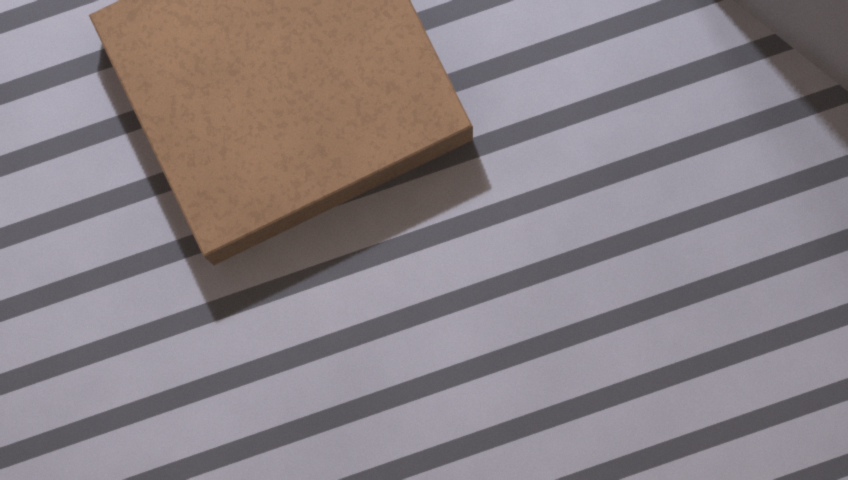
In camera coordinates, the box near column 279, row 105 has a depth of 93.2 centimeters.
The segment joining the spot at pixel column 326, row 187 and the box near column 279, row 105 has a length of 4.0 centimeters.
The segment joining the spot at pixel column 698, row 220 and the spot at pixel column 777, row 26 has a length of 8.9 centimeters.
